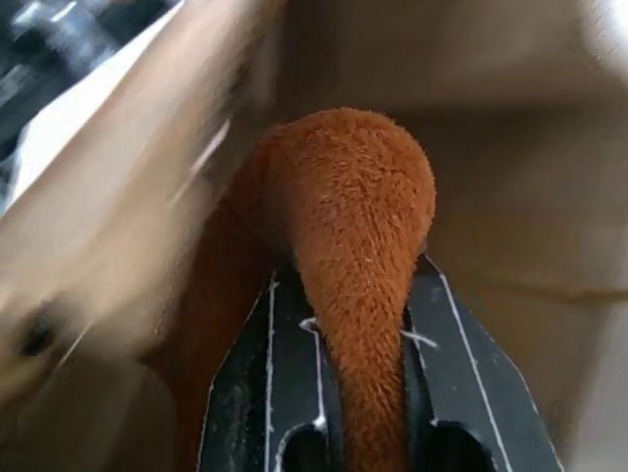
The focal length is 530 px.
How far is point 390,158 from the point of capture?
0.261 feet

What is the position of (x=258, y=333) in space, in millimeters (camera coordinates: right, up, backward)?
(-7, -12, -68)

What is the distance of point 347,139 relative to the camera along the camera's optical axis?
0.08m

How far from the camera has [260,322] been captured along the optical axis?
69mm

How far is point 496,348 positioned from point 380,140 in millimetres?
34

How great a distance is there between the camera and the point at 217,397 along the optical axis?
6.1cm

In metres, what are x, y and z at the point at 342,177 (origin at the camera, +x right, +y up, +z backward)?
(0.004, 0.008, -0.076)

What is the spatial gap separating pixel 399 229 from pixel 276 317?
0.068ft

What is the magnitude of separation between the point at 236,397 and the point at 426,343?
0.02 meters

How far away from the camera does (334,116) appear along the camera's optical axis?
86 mm

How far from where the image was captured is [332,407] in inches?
2.43

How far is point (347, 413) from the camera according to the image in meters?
0.06

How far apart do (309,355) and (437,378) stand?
0.049 ft

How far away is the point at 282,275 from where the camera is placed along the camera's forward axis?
0.244 feet

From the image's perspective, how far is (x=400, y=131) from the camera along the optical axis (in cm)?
8.6

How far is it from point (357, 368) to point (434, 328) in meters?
0.01

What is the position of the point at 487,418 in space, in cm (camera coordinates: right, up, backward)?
(1.9, -2.0, -6.0)
